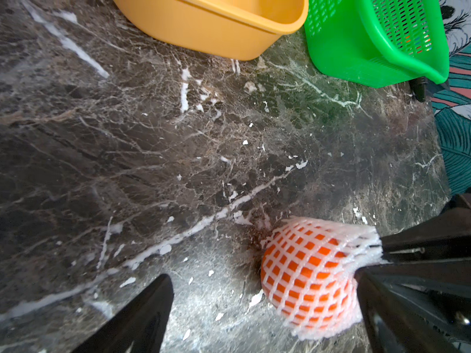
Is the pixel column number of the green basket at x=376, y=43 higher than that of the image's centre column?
Yes.

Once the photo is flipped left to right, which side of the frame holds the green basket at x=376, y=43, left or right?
Left.

